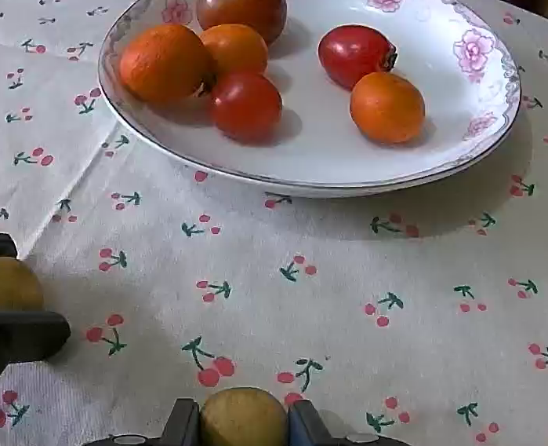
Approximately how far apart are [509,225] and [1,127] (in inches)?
9.20

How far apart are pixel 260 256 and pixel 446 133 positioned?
9.9 centimetres

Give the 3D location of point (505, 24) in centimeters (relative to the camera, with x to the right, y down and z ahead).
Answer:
(14.5, -12.6, 33.0)

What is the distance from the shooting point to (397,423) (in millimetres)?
169

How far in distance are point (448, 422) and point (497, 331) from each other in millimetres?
40

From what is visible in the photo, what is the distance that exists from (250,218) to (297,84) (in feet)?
0.265

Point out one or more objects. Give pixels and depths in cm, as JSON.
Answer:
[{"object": "white floral plate", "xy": [462, 160], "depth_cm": 19.9}]

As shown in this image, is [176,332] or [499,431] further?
[176,332]

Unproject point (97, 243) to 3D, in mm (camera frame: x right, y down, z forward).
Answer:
(-67, 7, 214)

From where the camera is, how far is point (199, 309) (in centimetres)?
19.6

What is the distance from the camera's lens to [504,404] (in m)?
0.173

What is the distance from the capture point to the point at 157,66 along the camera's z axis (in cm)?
21.9

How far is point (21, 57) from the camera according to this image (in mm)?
291

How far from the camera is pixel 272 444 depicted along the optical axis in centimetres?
13.0

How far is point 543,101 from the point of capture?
28.3cm

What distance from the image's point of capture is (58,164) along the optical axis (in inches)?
9.51

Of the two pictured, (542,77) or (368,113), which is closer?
(368,113)

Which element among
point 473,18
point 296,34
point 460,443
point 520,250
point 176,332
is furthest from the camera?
point 296,34
